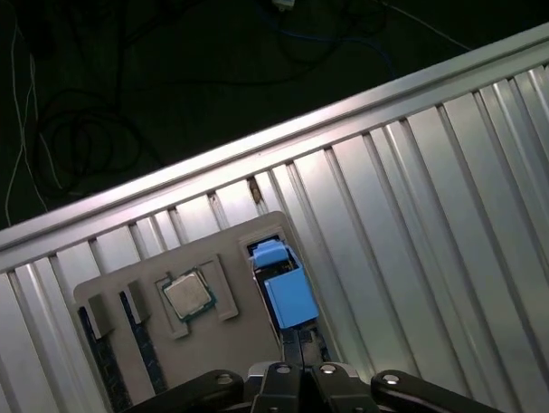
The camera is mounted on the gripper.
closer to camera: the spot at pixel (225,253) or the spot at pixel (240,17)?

spot at pixel (225,253)

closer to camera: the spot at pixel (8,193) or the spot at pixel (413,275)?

spot at pixel (413,275)

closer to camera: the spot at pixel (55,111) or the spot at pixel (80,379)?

spot at pixel (80,379)

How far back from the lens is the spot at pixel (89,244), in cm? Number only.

33.6

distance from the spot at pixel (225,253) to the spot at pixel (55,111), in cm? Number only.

110.8

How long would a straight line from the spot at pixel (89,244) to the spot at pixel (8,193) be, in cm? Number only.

107.1

